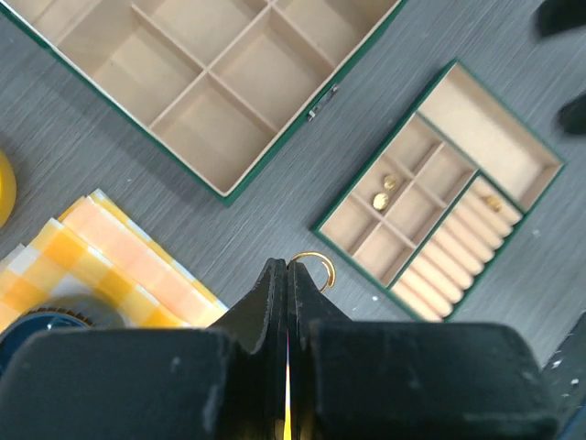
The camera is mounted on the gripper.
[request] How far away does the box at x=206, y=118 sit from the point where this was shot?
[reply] I'd estimate 325 millimeters.
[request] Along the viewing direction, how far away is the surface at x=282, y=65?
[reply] Estimated at 334 millimeters.
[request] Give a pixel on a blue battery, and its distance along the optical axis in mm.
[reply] I can't find the blue battery in this picture.
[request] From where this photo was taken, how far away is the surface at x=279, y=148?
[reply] 327 millimeters from the camera.
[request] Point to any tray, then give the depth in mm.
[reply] x=485, y=128, 362 millimeters
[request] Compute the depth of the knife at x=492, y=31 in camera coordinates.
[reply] I don't see a knife.
